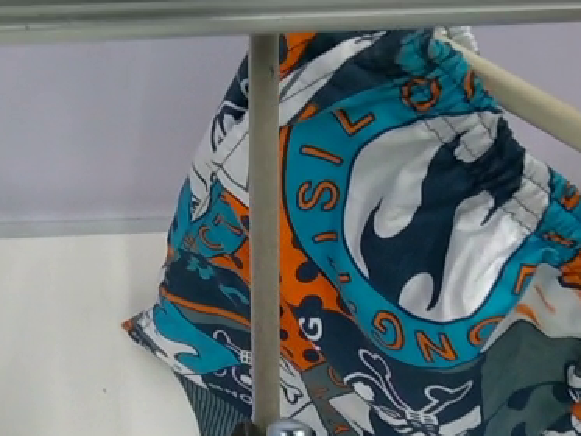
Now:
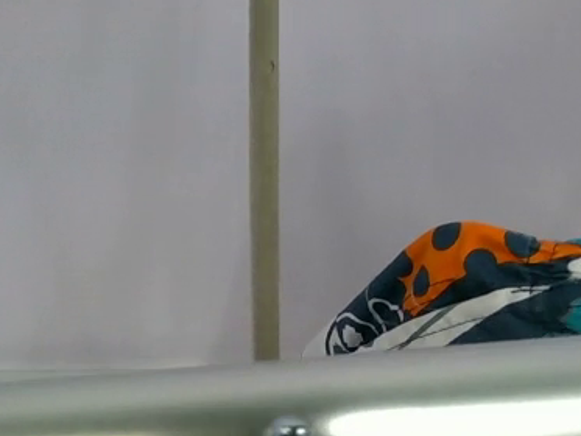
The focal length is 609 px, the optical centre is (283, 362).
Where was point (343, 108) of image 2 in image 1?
out of view
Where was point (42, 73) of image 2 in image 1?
out of view
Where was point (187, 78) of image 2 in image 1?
out of view
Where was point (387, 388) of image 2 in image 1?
moved
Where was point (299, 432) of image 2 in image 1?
moved
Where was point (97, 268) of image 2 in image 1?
[1, 102]
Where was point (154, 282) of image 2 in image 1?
[63, 118]
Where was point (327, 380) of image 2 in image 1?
moved
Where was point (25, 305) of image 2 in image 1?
out of view
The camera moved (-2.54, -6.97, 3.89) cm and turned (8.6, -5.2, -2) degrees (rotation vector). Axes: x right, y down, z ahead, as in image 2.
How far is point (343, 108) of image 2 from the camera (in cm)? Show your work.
Same point in image 1: out of view, so can't triangulate
Estimated depth ≈ 40.6 cm
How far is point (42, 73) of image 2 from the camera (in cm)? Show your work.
Same point in image 1: out of view, so can't triangulate
Estimated depth ≈ 37.4 cm
